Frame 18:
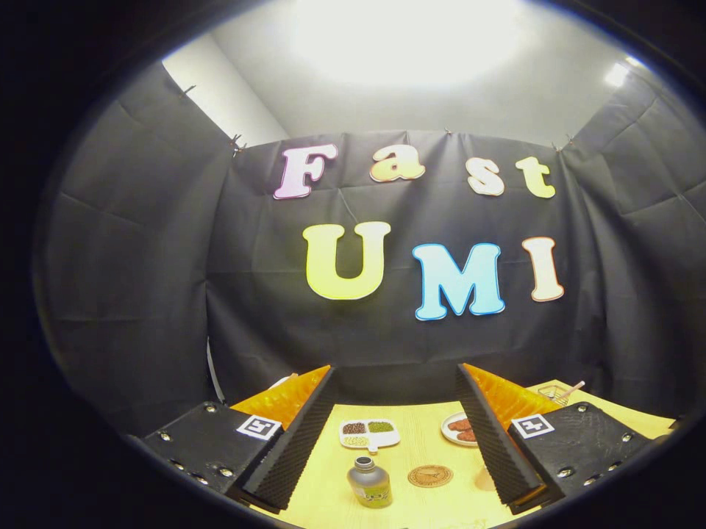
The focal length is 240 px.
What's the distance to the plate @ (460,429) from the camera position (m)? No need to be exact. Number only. 0.40
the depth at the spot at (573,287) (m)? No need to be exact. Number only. 0.67
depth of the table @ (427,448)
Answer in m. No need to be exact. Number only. 0.37
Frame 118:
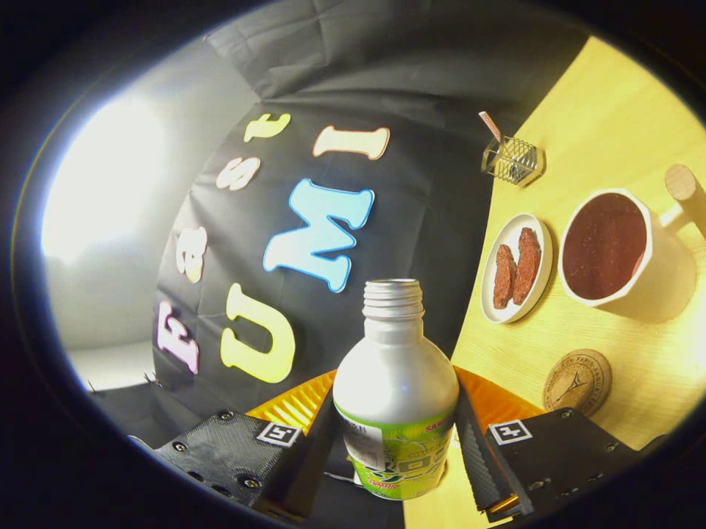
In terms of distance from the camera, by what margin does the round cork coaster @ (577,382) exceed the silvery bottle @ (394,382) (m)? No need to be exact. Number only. 0.03
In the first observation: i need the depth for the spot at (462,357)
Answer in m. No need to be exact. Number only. 0.68
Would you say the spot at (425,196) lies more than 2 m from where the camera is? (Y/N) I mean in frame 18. N
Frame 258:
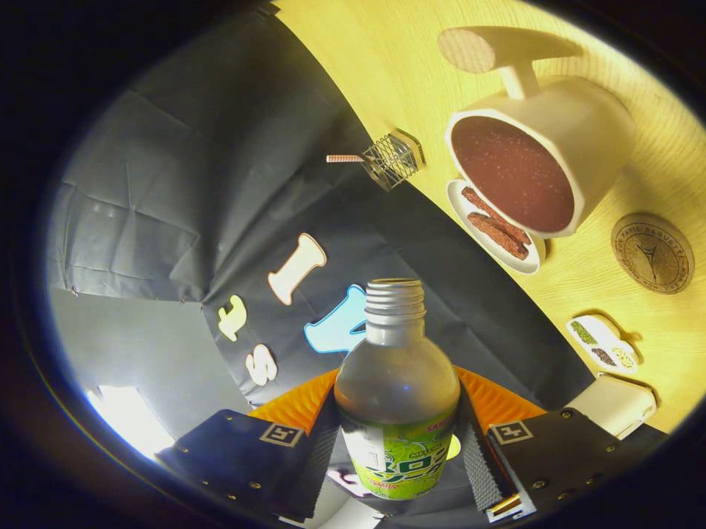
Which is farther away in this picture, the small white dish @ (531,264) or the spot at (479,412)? small white dish @ (531,264)
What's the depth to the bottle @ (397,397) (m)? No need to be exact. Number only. 0.09
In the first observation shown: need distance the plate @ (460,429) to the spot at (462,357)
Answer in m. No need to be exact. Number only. 0.32
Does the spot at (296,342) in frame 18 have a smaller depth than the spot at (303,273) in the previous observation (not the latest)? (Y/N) N
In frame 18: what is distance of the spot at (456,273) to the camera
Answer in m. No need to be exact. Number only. 0.75
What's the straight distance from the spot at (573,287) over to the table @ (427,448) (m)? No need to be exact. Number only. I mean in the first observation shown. 0.88
